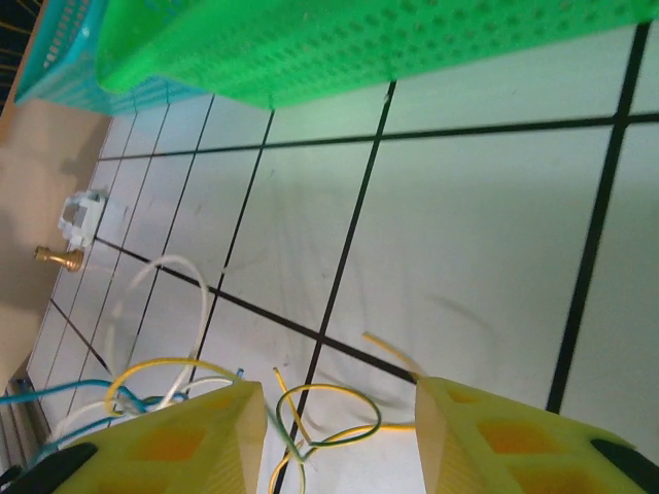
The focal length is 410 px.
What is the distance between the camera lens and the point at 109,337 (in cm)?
36.9

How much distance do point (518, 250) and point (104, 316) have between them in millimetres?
383

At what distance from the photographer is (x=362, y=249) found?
0.186m

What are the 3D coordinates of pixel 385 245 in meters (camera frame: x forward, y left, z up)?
(0.178, -0.025, 0.003)

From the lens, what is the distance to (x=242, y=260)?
9.88 inches

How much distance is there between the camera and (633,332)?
11.1 cm

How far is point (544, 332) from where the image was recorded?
0.126 metres

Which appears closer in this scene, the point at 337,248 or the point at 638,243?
the point at 638,243

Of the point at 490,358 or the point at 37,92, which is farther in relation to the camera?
the point at 37,92

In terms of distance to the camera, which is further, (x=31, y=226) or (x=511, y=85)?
(x=31, y=226)

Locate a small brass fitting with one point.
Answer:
(57,258)

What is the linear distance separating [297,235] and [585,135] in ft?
0.453

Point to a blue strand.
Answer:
(41, 393)

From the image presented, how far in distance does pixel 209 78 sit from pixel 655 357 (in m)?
0.213

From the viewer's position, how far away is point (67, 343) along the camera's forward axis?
44.8 cm

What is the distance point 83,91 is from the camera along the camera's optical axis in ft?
1.285

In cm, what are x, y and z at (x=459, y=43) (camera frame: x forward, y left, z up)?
(14.6, -4.7, 7.5)

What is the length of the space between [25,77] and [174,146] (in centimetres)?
26.5

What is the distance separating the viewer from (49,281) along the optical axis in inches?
23.80
